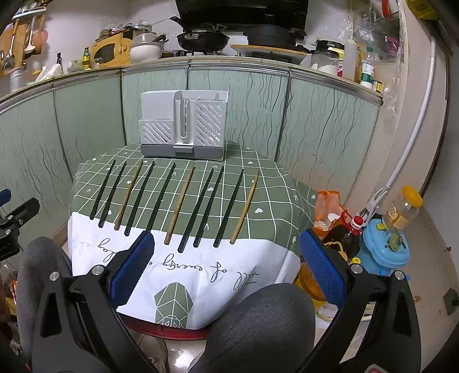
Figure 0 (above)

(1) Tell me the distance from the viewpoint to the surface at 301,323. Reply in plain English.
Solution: The camera is 162 mm from the surface at 301,323.
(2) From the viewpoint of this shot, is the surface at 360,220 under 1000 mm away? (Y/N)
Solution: Y.
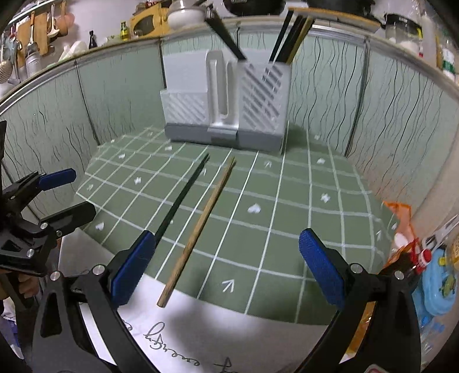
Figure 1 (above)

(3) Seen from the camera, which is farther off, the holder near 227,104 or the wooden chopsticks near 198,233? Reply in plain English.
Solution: The more distant is the holder.
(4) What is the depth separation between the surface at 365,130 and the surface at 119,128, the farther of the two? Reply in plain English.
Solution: Looks like 265 mm.
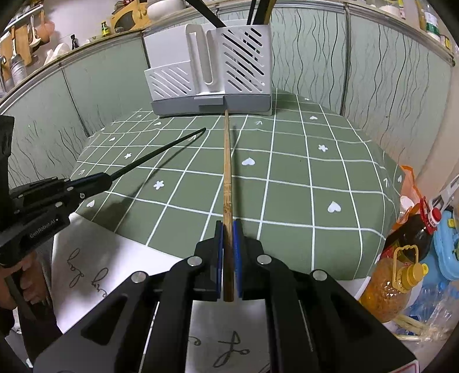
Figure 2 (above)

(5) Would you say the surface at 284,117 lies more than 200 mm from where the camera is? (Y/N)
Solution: Y.
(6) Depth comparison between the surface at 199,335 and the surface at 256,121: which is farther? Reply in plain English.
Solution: I'd go with the surface at 256,121.
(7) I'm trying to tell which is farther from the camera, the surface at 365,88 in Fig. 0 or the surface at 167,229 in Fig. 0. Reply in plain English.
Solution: The surface at 365,88 in Fig. 0, it's more distant.
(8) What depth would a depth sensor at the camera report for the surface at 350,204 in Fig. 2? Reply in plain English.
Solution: About 154 mm.
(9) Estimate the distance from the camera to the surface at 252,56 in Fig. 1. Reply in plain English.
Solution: 272 mm.
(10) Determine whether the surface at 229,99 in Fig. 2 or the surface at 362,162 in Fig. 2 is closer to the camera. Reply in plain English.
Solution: The surface at 362,162 in Fig. 2 is closer to the camera.
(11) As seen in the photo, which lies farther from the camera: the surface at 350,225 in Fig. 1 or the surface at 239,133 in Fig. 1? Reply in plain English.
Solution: That's the surface at 239,133 in Fig. 1.
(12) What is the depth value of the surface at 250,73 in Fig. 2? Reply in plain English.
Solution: 249 mm.
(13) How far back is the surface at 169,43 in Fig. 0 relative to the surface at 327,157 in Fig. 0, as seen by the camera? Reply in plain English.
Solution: 349 mm, approximately.
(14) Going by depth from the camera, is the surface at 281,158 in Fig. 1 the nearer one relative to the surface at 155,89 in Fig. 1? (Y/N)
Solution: Y.
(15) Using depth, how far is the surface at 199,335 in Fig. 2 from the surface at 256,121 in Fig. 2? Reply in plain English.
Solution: It's about 287 mm.
